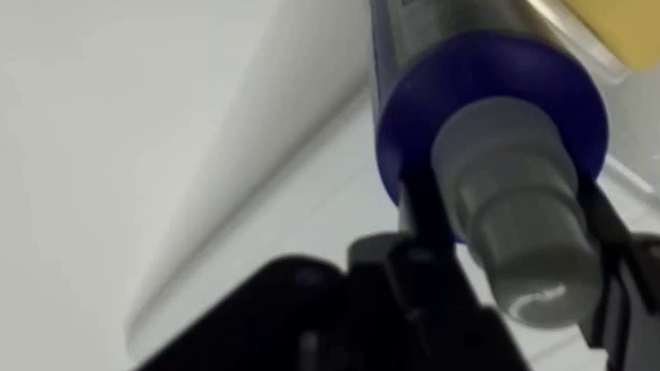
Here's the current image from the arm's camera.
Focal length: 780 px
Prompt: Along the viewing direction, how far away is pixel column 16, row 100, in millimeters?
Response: 459 millimeters

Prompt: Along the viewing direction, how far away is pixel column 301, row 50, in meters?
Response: 0.444 meters

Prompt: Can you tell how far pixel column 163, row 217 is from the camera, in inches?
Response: 19.6 inches

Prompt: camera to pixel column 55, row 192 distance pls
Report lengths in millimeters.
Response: 489 millimeters

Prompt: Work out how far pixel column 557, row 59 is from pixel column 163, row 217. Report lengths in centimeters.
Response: 37.5 centimeters

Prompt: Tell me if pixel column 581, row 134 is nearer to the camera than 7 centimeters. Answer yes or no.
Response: No

